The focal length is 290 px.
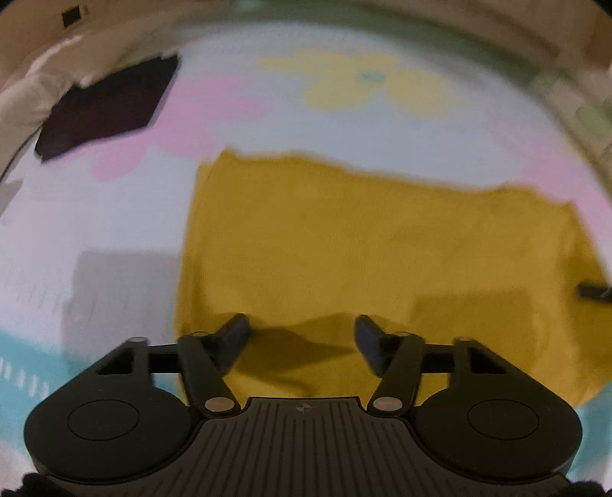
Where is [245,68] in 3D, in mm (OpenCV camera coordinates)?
(-93, -296, 365)

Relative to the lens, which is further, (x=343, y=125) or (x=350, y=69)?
(x=350, y=69)

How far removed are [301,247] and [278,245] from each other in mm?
16

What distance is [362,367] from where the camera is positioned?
15.2 centimetres

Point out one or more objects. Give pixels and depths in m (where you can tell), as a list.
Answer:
- flowered bedsheet (114, 213): 0.207 m
- leaf-patterned pillow (589, 114)
- white pillow (23, 95)
- folded dark garment (107, 107): 0.280 m
- mustard-yellow garment (375, 252): 0.198 m

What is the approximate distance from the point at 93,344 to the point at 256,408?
0.160m

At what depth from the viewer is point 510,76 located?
557 millimetres

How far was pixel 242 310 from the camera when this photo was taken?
0.168m

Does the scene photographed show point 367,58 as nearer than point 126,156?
No

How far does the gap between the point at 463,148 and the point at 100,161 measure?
1.427 feet

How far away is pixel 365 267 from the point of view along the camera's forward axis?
0.627 ft

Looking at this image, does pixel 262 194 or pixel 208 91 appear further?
pixel 208 91

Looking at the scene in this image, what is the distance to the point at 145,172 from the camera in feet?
0.772

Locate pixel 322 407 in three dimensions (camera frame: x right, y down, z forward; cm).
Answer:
(0.4, 3.6, 6.2)

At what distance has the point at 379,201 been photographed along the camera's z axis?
0.225 meters

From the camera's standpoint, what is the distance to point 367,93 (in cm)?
34.7

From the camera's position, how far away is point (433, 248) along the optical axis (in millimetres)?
204

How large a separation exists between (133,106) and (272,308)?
1.067ft
